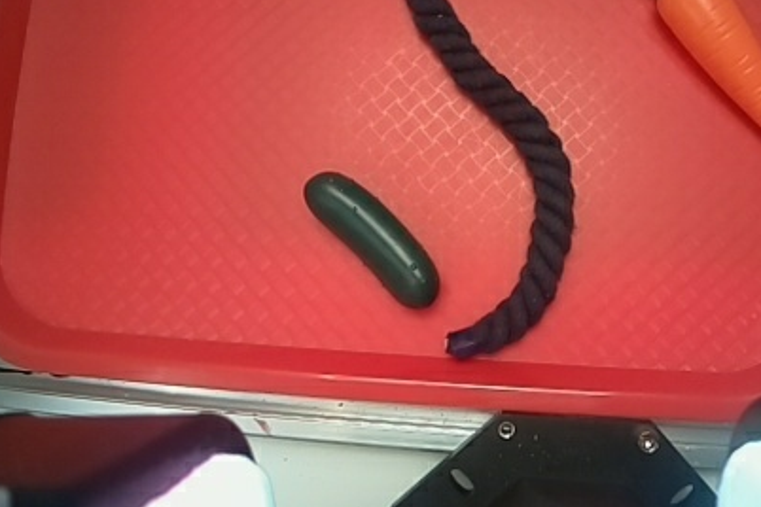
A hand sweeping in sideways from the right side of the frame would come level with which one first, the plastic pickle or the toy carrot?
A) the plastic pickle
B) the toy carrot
B
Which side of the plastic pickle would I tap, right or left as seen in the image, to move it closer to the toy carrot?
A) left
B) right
A
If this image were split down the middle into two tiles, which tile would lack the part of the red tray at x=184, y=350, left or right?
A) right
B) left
A
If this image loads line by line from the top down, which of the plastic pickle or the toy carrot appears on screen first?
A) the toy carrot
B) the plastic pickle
A
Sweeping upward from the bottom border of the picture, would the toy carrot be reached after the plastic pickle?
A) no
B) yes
B
